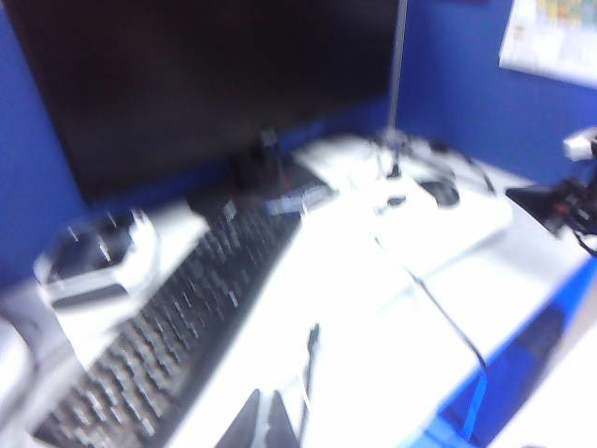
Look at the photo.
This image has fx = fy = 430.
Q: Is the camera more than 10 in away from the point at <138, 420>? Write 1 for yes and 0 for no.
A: 1
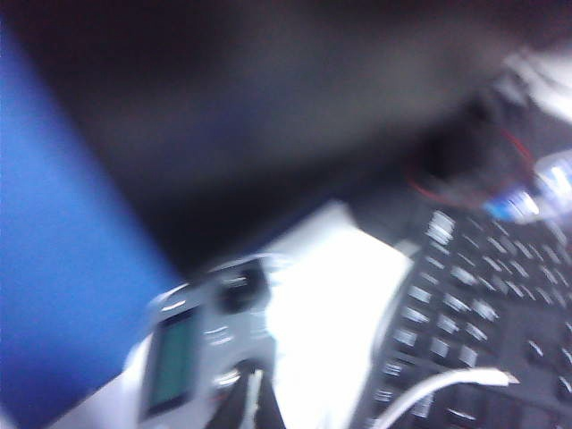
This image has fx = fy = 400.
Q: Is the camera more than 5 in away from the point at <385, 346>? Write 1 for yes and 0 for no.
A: 1
